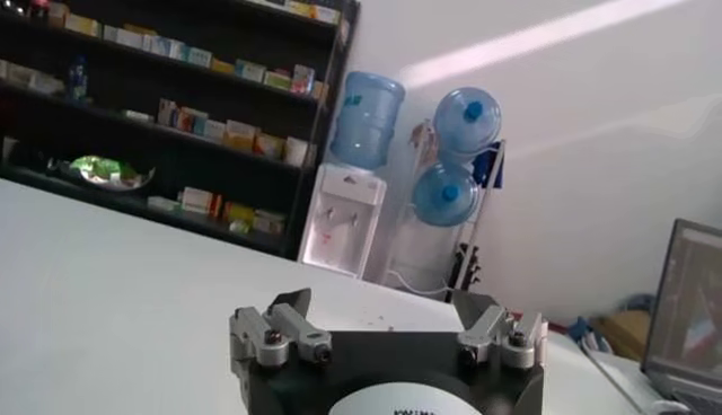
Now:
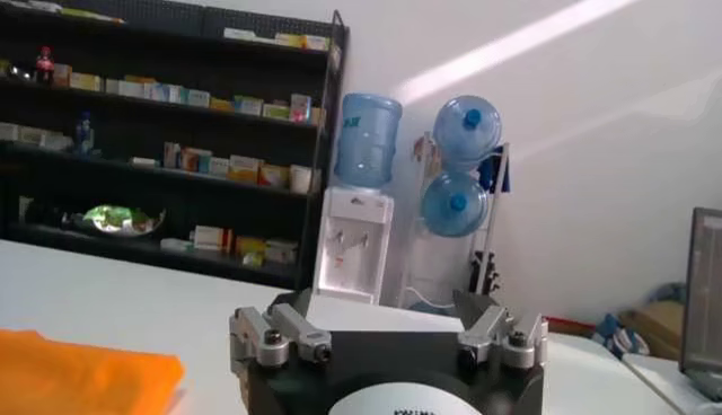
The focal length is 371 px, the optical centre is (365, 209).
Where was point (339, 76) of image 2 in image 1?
[345, 52]
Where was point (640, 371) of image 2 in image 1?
[604, 368]
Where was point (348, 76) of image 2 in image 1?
[354, 53]
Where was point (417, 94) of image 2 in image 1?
[422, 80]
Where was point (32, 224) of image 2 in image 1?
[15, 167]
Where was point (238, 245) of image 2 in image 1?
[226, 211]
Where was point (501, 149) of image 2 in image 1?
[498, 145]
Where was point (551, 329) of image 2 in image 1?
hidden
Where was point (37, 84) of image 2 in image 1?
[31, 20]
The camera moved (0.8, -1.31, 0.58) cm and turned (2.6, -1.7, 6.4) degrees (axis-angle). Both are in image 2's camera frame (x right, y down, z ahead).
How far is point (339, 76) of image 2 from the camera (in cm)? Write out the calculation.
Match in image 1: (345, 52)
Lens distortion: small
With the camera's turn undone = (345, 52) rotated by (-2.6, 1.7, -6.4) degrees = (340, 74)
Parallax in y = 74 - 76 = -2 px, too small to triangulate
Depth ≈ 183.5 cm
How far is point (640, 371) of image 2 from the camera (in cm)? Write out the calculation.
Match in image 1: (604, 368)
Lens distortion: small
With the camera's turn undone = (604, 368) rotated by (-2.6, 1.7, -6.4) degrees = (643, 362)
Parallax in y = 362 - 371 = -9 px, too small to triangulate
Depth ≈ 54.7 cm
